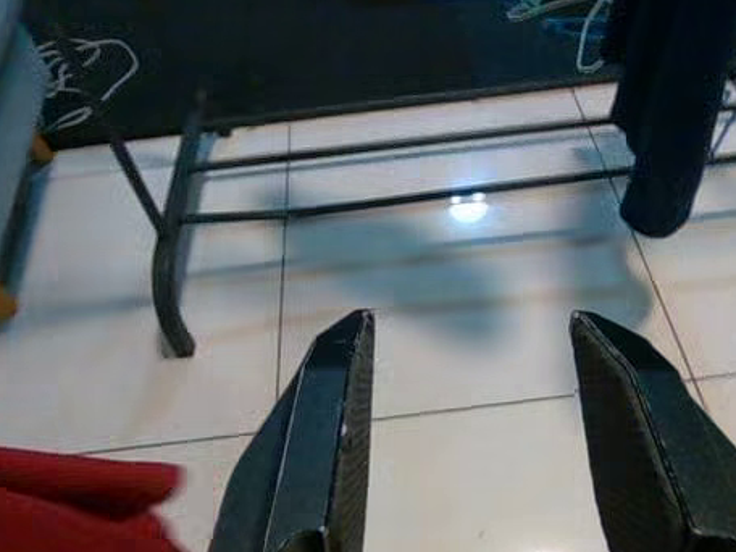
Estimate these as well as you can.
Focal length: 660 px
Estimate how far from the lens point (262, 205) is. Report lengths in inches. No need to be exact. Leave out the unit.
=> 43
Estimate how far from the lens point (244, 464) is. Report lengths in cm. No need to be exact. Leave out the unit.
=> 8
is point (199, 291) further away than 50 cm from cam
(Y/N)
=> Y.
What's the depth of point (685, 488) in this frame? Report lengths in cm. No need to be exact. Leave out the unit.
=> 7
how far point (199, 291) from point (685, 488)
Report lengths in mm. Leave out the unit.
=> 974
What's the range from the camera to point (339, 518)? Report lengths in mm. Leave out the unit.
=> 74
